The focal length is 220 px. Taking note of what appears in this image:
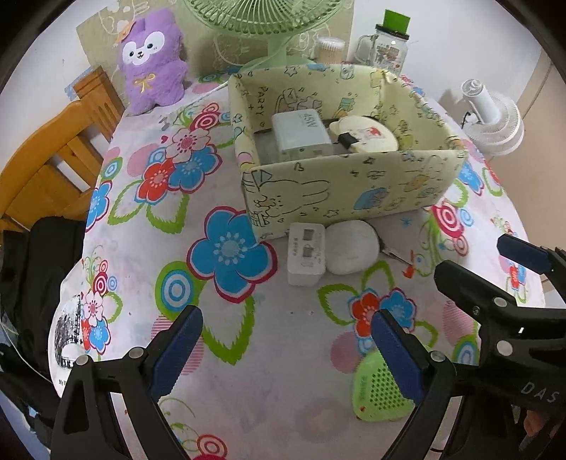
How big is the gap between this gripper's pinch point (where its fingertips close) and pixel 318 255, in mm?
43

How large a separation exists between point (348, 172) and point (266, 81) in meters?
0.149

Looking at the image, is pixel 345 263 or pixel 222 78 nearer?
pixel 345 263

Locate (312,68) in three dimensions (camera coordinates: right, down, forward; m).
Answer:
(0.030, -0.191, 0.172)

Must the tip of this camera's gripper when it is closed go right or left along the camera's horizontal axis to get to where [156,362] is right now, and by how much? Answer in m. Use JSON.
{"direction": "left", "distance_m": 0.048}

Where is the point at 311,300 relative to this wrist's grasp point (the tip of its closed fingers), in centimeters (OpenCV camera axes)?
(2.3, 1.1, 5.3)

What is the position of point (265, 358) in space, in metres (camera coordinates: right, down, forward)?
(-0.017, 0.094, 0.166)

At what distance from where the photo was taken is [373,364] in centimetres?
15.5

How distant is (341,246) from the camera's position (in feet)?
0.589

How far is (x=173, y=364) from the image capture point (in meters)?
0.074

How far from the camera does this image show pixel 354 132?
207mm

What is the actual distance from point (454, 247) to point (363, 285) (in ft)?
0.441

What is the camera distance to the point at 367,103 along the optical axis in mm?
222

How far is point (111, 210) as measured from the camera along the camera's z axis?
0.221 m

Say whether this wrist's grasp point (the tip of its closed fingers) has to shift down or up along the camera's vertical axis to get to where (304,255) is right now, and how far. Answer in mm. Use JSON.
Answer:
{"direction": "up", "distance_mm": 29}

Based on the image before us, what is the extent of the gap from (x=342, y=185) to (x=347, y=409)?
0.608ft

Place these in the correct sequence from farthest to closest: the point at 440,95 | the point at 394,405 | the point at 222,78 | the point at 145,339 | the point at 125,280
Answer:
the point at 440,95 → the point at 222,78 → the point at 125,280 → the point at 145,339 → the point at 394,405

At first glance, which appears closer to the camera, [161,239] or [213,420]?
[213,420]

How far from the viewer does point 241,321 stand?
0.580 ft

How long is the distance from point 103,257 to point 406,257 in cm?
34.6

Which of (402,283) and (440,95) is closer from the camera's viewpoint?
(402,283)

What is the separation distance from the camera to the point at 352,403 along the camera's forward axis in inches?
5.84

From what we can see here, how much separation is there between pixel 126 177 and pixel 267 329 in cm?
28.1

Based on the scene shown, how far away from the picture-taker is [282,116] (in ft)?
0.585

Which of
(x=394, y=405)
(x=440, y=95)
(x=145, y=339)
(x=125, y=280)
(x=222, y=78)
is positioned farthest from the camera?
(x=440, y=95)

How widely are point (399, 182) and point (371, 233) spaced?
0.055m

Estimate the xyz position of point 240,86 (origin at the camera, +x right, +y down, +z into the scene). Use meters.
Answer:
(-0.045, -0.160, 0.170)
